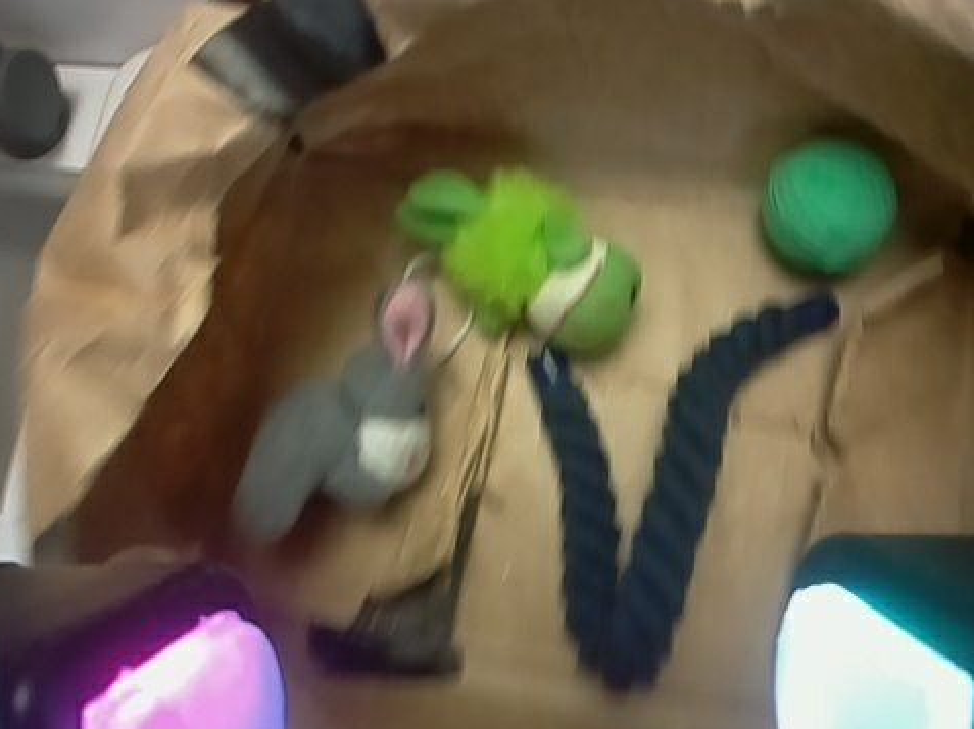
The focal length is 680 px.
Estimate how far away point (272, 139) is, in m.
0.148
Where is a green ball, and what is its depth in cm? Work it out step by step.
Position in the image: (830, 199)
Edge pixels: (767, 190), (893, 224)
Span in pixels = sqrt((893 - 767)**2 + (224 - 190)**2) = 131 px
Actual span ~ 4.0 cm
Depth = focal length * actual span / span in pixels = 680 * 4.0 / 131 = 20.8 cm
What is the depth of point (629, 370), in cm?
22.7
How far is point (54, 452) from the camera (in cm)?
11.7
